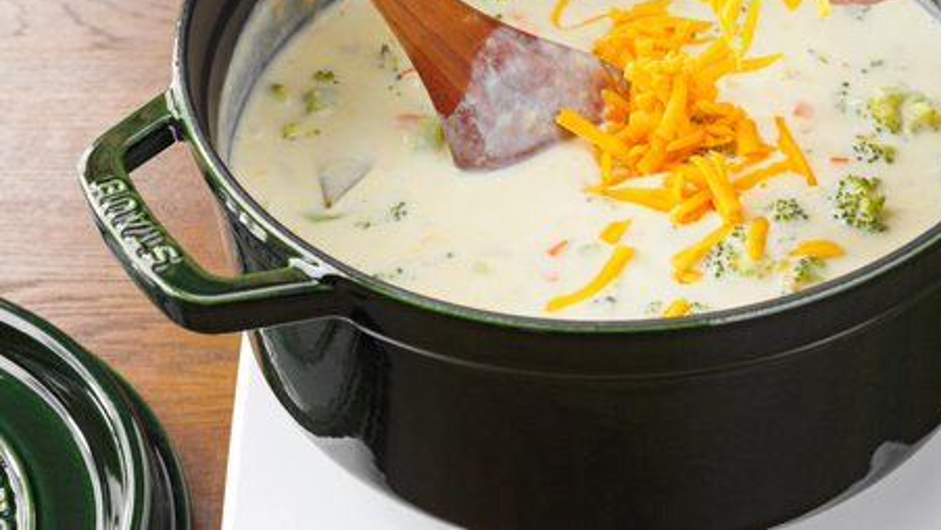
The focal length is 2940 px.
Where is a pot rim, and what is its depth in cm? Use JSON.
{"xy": [551, 324], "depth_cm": 76.6}
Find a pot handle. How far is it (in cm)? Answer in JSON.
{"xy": [170, 255], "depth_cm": 79.3}
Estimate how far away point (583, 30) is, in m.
1.001
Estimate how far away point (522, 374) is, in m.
0.783
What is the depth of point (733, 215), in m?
0.894
